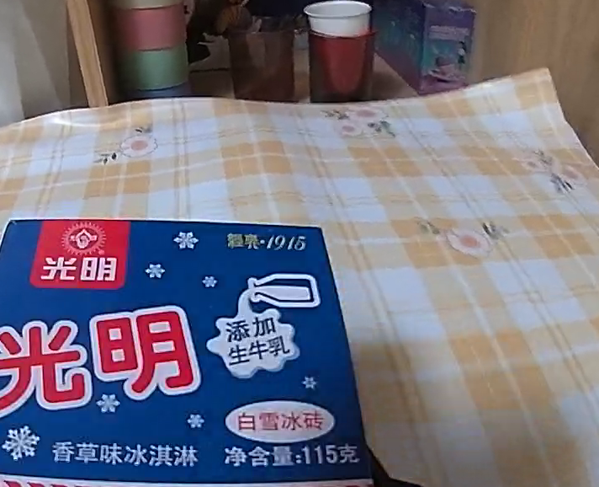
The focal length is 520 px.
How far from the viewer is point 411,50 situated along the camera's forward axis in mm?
586

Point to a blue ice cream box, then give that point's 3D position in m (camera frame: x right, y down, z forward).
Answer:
(159, 369), at (-0.027, 0.024, 0.096)

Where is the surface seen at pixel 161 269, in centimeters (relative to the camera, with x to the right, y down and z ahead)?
(-3.1, 0.6, 11.5)

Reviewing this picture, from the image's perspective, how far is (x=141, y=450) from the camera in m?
0.083

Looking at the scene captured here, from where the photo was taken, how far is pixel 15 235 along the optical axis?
114mm

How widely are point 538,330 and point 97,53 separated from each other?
396mm

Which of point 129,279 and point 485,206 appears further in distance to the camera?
point 485,206

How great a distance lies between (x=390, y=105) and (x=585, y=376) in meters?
0.329

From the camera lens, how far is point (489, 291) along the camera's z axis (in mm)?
296

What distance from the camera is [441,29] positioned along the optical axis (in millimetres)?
547

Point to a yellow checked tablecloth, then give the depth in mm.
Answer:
(537, 351), 261 mm

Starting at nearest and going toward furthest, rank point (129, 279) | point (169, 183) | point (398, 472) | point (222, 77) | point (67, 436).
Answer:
point (67, 436) → point (129, 279) → point (398, 472) → point (169, 183) → point (222, 77)

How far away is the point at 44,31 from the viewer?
1.373ft

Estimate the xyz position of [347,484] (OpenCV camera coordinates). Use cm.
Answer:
(1.1, 4.3, 8.8)

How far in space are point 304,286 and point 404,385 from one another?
0.140 metres

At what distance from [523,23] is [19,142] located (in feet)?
1.661

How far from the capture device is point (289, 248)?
0.128 meters

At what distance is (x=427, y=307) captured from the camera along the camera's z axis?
0.282m
